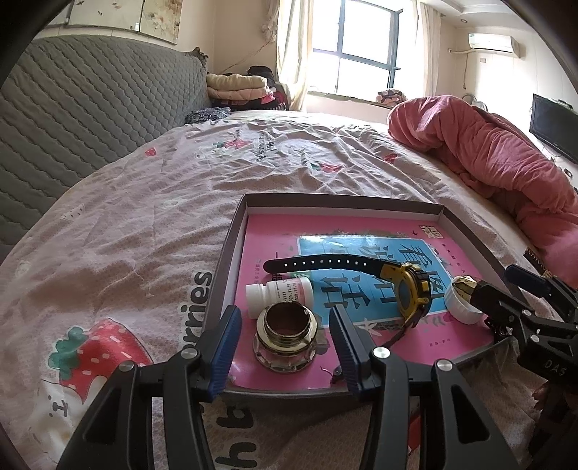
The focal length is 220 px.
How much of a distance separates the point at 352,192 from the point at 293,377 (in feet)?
1.02

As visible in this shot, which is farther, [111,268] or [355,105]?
[355,105]

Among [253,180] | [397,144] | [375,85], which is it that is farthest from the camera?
[375,85]

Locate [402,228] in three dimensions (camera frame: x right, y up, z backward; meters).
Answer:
(0.157, 0.034, -0.272)

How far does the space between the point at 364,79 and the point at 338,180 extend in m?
3.49

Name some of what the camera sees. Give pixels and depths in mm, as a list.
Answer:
- tray (231, 246): 197 mm

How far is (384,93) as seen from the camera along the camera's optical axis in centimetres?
216.3

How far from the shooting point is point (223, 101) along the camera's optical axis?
4.692 feet

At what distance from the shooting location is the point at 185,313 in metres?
0.17

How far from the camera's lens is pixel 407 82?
2223 millimetres

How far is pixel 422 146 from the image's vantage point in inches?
29.43

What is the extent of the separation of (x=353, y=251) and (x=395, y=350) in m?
0.12

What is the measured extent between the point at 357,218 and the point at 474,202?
1.550ft

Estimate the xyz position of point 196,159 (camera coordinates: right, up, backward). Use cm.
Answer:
(-20.4, 21.1, -44.0)

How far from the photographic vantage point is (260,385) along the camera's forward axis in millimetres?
121

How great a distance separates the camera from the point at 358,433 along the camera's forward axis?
0.10 meters

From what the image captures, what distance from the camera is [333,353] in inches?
5.54

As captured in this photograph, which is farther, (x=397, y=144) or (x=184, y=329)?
(x=397, y=144)
